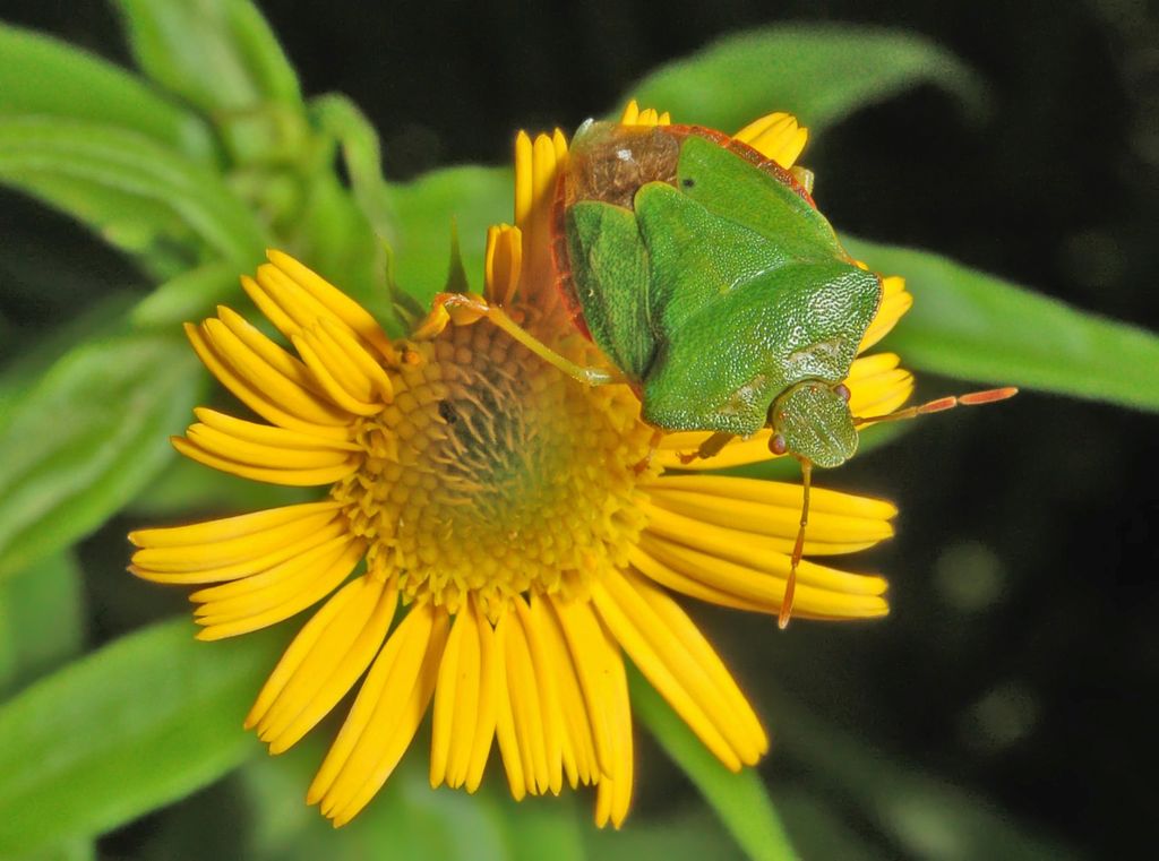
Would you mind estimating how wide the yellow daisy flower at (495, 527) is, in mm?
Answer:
It measures about 25mm.
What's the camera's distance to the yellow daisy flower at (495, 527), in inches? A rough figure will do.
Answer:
Approximately 2in.
